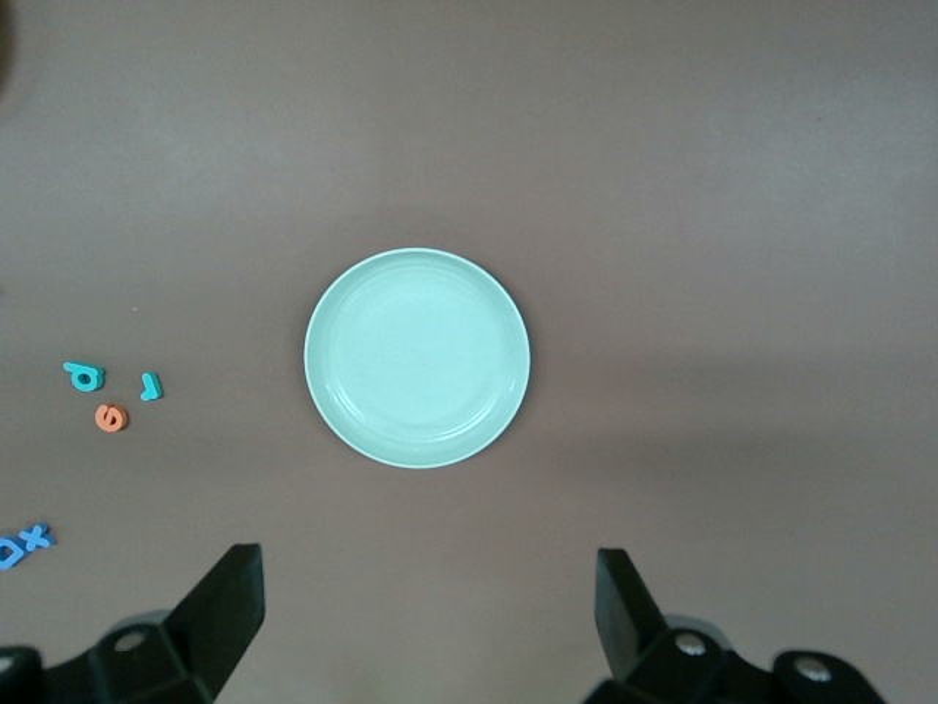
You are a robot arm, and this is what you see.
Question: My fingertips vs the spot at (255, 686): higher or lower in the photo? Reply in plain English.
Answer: The fingertips are higher in the photo.

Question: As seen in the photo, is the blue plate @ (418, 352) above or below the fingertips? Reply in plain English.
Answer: In the photo, the blue plate @ (418, 352) is above the fingertips.

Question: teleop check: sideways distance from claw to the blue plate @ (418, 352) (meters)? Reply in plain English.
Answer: The arm's lateral step to align the jaws with the blue plate @ (418, 352) is 0.035 meters to the left.

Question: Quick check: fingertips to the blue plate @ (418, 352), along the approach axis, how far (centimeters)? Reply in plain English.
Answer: Looking down the gripper's axis, the fingertips are behind the blue plate @ (418, 352) by 36.2 centimeters.

